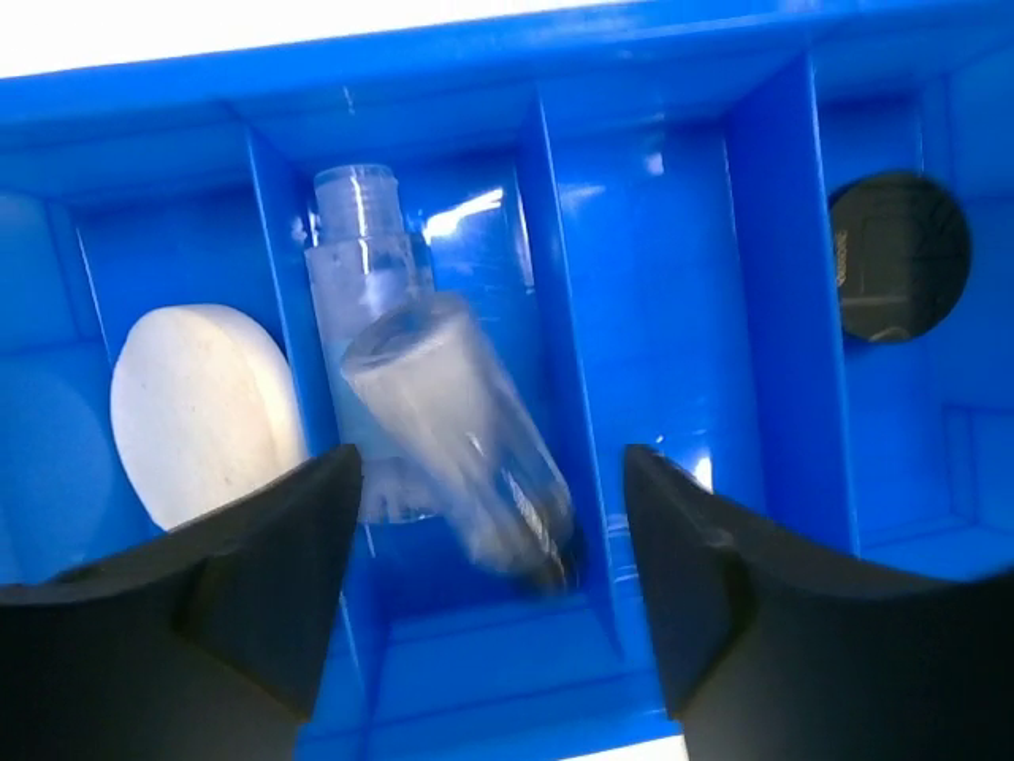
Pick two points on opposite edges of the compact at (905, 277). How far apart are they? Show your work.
True size: about 6.0 cm
Edges: (895, 172), (911, 339)
Size in pixels = sqrt((911 - 895)^2 + (339 - 172)^2) = 168 px
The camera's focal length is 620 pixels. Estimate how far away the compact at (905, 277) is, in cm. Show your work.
Depth = focal length * true size / size in pixels = 620 * 6.0 / 168 = 22.1 cm
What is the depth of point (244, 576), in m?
0.086
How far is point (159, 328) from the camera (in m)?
0.199
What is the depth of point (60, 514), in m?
0.190
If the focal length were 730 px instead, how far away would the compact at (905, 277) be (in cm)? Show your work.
Depth = focal length * true size / size in pixels = 730 * 6.0 / 168 = 26.1 cm
